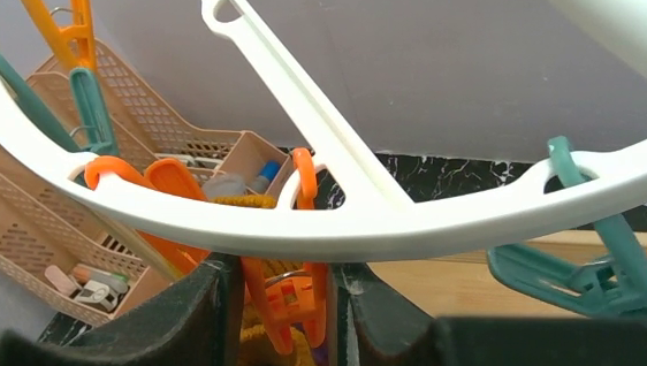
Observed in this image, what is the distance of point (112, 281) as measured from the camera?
0.728 metres

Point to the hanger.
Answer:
(374, 223)

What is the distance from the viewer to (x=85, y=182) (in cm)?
12.8

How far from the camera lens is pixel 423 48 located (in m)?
0.592

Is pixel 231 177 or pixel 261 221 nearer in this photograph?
pixel 261 221

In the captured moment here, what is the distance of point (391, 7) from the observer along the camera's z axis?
0.571 metres

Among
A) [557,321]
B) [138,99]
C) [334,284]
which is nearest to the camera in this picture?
[557,321]

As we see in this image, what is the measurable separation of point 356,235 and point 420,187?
0.576 m

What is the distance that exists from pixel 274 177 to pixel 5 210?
1.297 feet

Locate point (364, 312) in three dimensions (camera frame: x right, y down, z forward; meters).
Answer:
(0.007, 0.022, 0.085)

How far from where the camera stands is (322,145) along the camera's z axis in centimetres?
12.0

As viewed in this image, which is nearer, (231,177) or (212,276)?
(212,276)

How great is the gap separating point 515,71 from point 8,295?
0.767 metres

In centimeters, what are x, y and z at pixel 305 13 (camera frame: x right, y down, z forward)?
(-2.3, -21.4, 63.1)

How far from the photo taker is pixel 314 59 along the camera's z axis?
680 millimetres

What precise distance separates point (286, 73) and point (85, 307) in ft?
2.069

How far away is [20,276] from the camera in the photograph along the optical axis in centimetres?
69.8

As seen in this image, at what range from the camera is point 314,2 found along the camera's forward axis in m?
0.613
